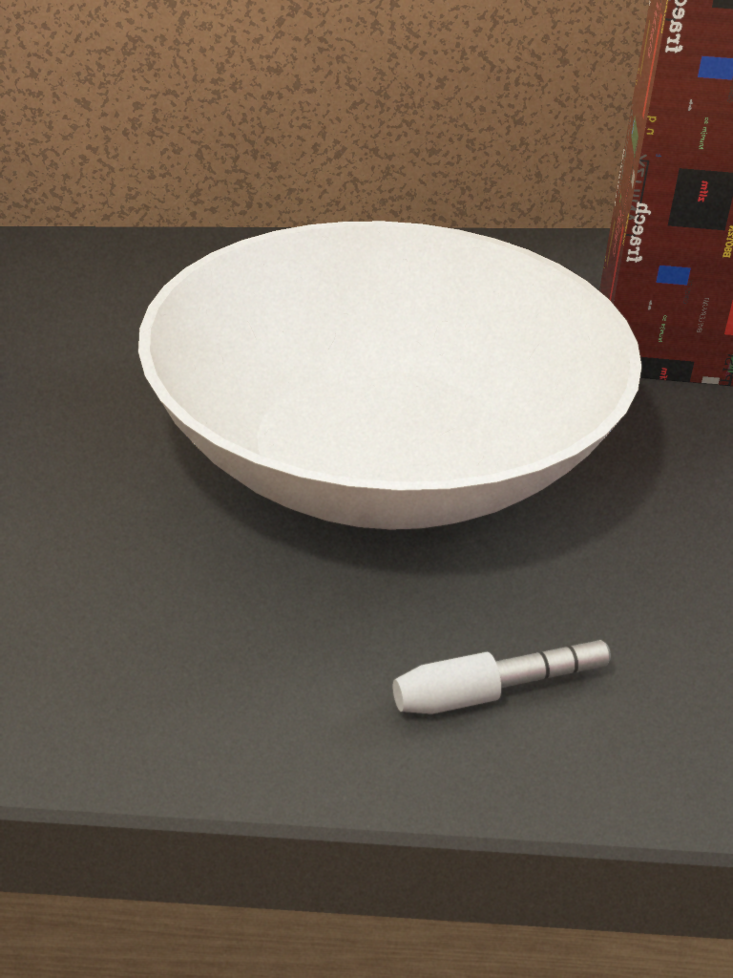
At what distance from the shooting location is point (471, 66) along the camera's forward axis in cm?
46.8

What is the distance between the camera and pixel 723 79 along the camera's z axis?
0.367 m

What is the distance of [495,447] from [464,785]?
0.123m

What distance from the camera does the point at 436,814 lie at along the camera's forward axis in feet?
0.945

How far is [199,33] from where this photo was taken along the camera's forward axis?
45.3 cm

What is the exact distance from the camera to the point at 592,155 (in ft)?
1.615

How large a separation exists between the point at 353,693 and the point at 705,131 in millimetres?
190

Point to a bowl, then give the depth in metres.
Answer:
(388, 370), 0.418 metres

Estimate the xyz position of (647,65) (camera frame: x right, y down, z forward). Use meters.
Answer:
(0.082, -0.123, 0.385)

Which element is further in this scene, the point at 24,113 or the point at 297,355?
the point at 24,113

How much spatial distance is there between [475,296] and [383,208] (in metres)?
0.098

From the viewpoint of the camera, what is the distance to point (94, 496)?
1.211 feet

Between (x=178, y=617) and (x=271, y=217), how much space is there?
21.3cm

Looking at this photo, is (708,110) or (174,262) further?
(174,262)

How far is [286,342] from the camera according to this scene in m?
0.412

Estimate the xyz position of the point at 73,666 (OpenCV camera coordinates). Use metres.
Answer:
(-0.070, 0.042, 0.318)

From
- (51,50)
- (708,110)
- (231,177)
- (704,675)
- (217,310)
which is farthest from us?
(231,177)

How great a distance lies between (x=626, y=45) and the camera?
468 millimetres
